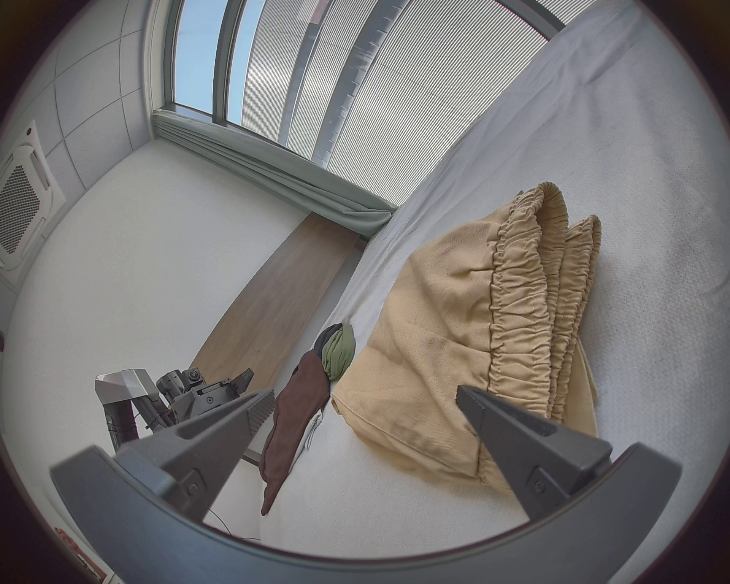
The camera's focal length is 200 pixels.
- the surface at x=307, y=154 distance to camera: 42.4 inches
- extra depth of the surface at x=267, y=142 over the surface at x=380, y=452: 34.6 inches
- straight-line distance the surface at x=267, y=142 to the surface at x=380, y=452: 61.8 inches
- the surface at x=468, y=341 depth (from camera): 4.7 inches
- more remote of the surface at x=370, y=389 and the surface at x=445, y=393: the surface at x=370, y=389
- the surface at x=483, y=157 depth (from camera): 12.5 inches
